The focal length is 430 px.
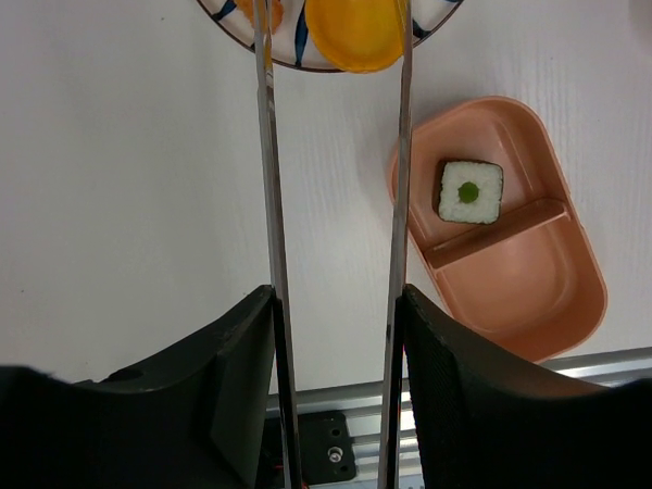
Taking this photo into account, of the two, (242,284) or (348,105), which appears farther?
(242,284)

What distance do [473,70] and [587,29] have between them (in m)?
0.076

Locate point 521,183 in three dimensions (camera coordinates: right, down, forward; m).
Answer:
(0.138, -0.044, 0.297)

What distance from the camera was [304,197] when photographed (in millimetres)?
314

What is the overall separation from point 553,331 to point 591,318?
2.9 cm

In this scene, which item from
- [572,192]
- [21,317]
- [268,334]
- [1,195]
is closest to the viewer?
[268,334]

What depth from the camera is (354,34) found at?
244 mm

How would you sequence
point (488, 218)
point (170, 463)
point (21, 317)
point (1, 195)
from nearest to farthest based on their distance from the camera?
1. point (170, 463)
2. point (488, 218)
3. point (1, 195)
4. point (21, 317)

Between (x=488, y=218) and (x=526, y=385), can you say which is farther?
(x=488, y=218)

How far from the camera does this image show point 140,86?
295 millimetres

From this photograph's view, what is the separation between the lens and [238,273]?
1.105 feet

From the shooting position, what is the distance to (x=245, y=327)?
0.341 ft

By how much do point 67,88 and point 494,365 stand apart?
0.334 m

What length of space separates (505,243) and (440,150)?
0.086 meters

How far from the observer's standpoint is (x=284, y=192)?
314 millimetres

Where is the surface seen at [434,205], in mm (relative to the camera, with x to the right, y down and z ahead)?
(77, -27, 300)

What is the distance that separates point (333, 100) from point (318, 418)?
0.867ft

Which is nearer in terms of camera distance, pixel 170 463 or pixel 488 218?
pixel 170 463

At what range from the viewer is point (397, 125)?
29.4 cm

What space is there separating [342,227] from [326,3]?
149 millimetres

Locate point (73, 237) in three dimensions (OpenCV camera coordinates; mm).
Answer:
(-199, -6, 335)

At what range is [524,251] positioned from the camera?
31.3 centimetres

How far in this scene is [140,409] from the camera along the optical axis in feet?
0.168
